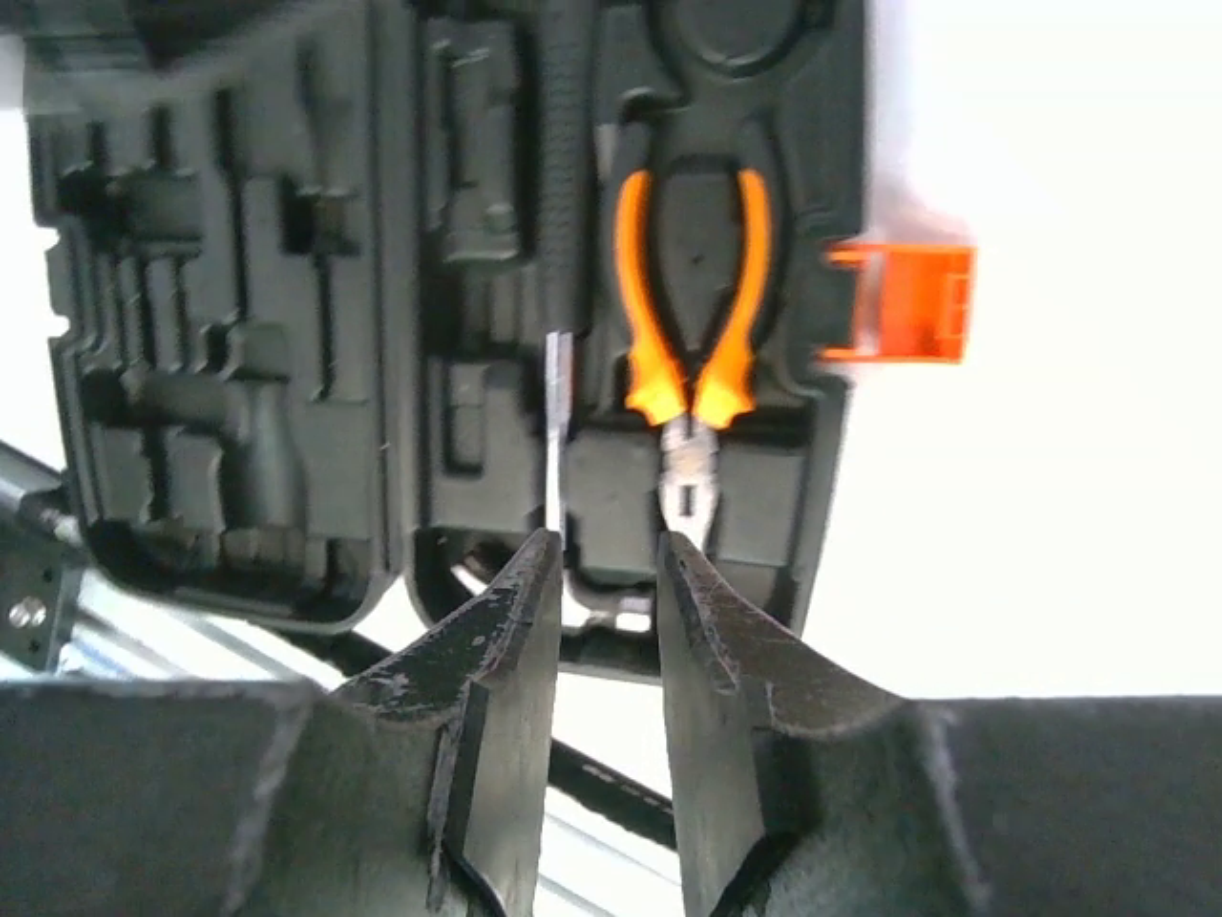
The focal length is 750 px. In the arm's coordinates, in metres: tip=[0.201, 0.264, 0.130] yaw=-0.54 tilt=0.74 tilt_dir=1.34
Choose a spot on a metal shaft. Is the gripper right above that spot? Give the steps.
Metal shaft: at (556, 411)
Where the gripper would land: (689, 454)
Gap right in the image ≈ -0.045 m
Gap up in the image ≈ 0.013 m
Image right, in the arm's axes = (cos(yaw), sin(yaw)) = (cos(-0.54), sin(-0.54)) = (0.858, -0.514)
Image up, in the arm's axes = (-sin(yaw), cos(yaw)) = (0.514, 0.858)
Move = gap right × image right + gap up × image up = -0.045 × (0.858, -0.514) + 0.013 × (0.514, 0.858) = (-0.032, 0.034) m
New position = tip + move = (0.201, 0.264) + (-0.032, 0.034) = (0.169, 0.298) m
Distance to move = √((-0.032)² + 0.034²) = 0.047 m
Lined up (within 0.02 m)? 0.047 ≥ 0.02, so no
